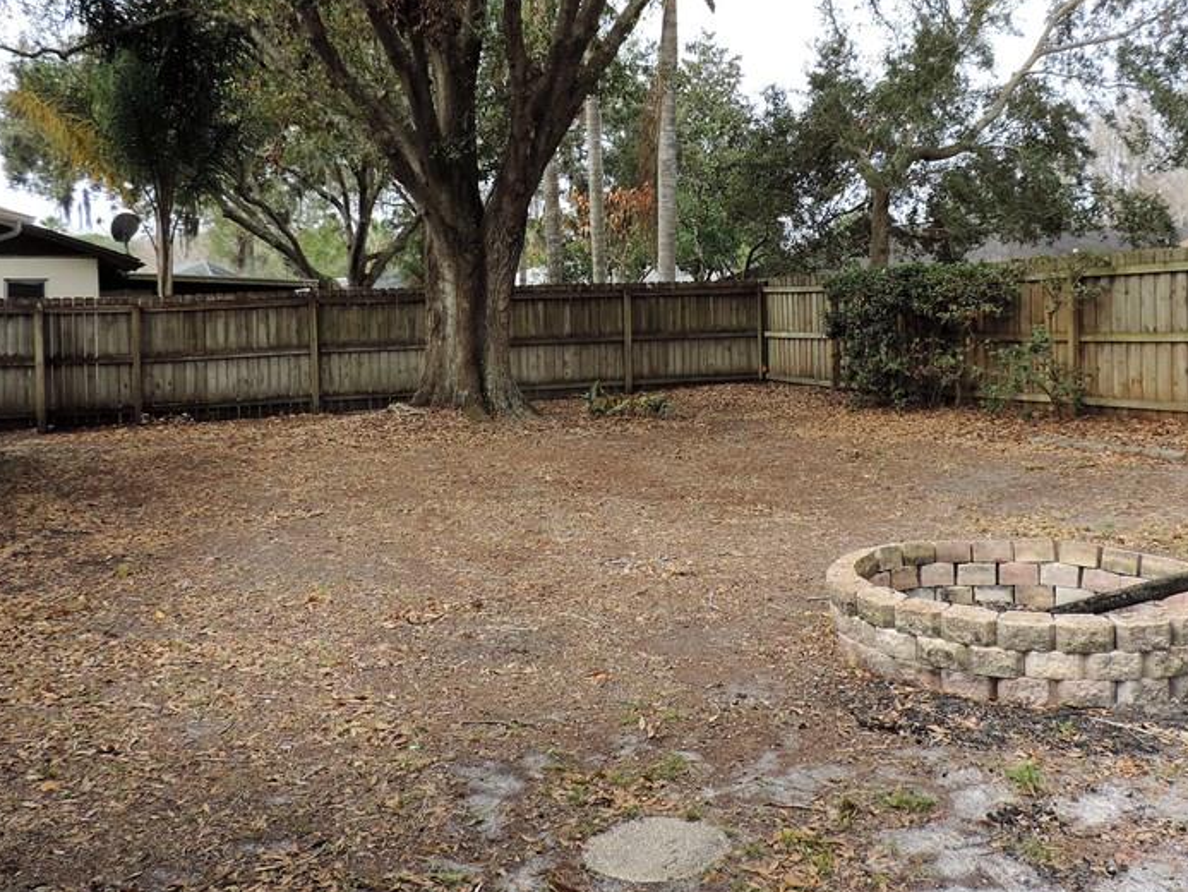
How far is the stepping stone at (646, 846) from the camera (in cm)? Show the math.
Opposite edges: (582, 850), (729, 850)
Actual size ≈ 39.0 cm
Size in the image = 729 − 582 = 147 px
Focal length ≈ 1220 px
Distance from the camera = focal length × actual size ÷ size in the image = 1220 × 39.0 ÷ 147 = 323.7 cm
